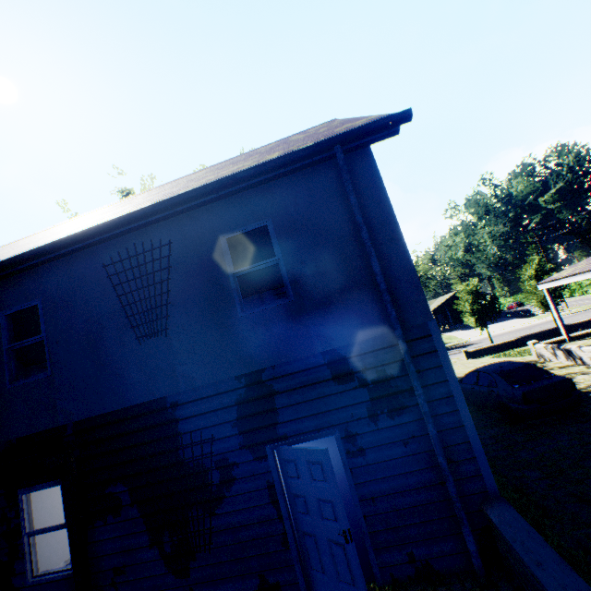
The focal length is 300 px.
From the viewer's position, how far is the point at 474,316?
96.1 feet

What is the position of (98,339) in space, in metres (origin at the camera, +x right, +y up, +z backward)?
(-3.81, -0.85, -5.71)

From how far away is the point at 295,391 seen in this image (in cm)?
495

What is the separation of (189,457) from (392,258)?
16.0ft

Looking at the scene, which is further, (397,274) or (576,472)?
(576,472)

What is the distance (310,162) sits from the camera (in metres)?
5.29

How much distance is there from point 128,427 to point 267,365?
9.26 ft

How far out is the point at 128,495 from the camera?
520 centimetres

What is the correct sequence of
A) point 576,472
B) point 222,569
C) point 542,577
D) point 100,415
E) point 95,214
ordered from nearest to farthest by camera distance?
point 542,577
point 222,569
point 100,415
point 576,472
point 95,214

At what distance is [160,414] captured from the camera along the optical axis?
5301 mm

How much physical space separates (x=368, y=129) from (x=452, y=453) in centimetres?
528

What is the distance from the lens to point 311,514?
174 inches

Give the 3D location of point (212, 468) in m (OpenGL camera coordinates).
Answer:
(-1.40, -2.94, -5.02)

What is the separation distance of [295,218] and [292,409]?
10.9ft

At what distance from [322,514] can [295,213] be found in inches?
189

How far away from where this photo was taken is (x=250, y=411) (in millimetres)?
5035

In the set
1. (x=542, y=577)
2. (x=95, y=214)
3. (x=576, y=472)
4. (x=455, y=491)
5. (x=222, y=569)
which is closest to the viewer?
(x=542, y=577)

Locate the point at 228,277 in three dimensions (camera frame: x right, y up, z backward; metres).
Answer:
(-1.23, 0.33, -5.43)

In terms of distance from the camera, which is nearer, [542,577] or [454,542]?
[542,577]

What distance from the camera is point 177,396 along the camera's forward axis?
529 cm

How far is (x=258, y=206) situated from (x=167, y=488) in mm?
5208

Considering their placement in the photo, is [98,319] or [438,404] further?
[98,319]

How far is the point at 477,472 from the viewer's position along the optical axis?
14.3 ft
